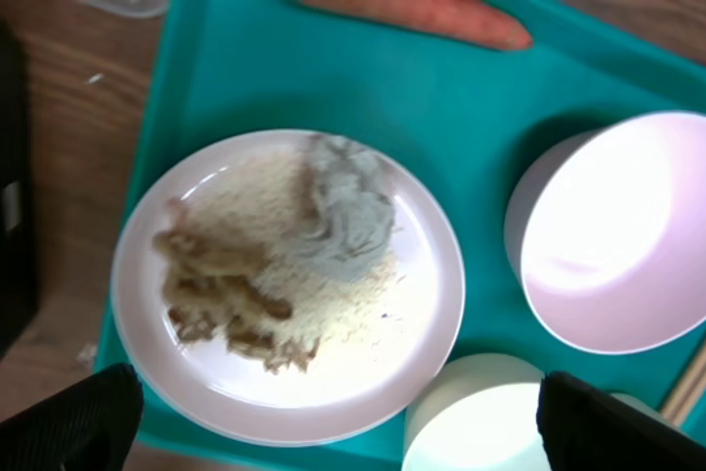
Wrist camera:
Seen in the photo, is the bowl near 632,216 positioned left or right of the teal tray near 268,64? right
Someone wants to drag the bowl near 632,216 to the white plate near 292,410. Do they drag it right or left in the picture? left
In this photo, would you say the bowl near 632,216 is down or up from the teal tray near 268,64? down
